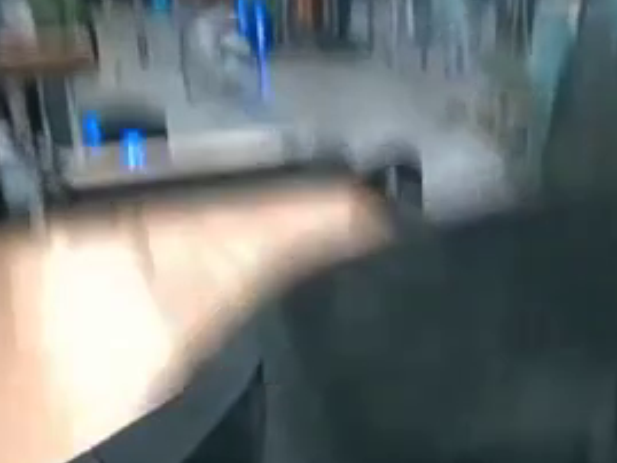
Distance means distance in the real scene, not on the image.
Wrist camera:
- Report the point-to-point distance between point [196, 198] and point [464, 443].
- 64.3 cm
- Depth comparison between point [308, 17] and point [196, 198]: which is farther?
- point [308, 17]
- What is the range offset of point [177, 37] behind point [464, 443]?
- 421.9 cm
